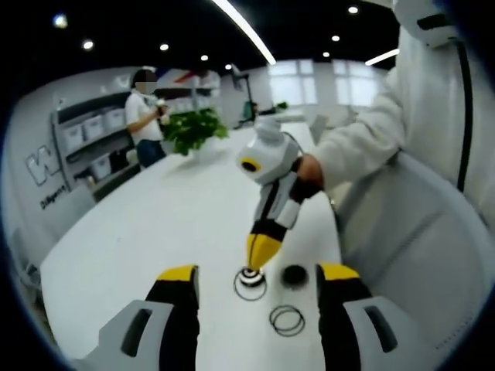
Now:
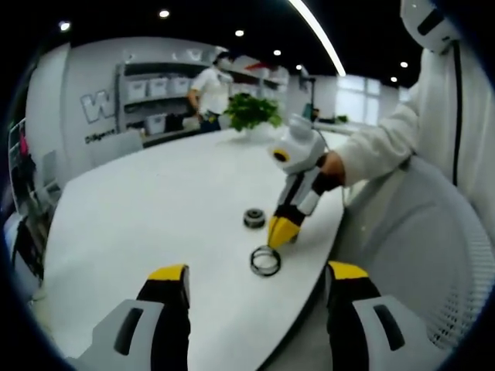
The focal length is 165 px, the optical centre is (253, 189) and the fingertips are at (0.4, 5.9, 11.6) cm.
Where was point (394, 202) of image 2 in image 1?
[390, 207]
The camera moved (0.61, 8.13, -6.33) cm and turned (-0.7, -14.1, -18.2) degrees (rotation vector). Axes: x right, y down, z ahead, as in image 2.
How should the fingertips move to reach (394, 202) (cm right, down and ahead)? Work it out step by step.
Match in image 1: (390, 207)
Lens distortion: too large to triangulate
Depth by eye ≈ 19.8 cm
Right of the camera ≈ 23.6 cm
Down from the camera ≈ 2.2 cm
From the fingertips = (right, down, depth) − fingertips = (23.6, 2.2, 19.8) − (0.4, 5.9, 11.6) = (23.2, -3.7, 8.2) cm
Between the fingers? no
